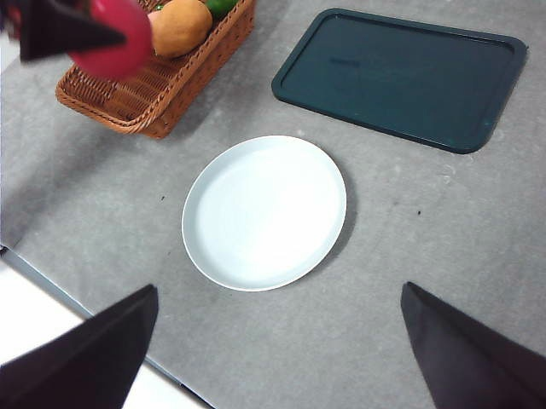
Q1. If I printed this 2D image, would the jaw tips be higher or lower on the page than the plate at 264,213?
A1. Lower

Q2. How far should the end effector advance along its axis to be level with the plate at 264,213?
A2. 29 centimetres

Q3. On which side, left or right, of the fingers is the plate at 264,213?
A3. Left

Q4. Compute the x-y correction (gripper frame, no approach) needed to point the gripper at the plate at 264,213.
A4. 2 centimetres to the left / 9 centimetres down

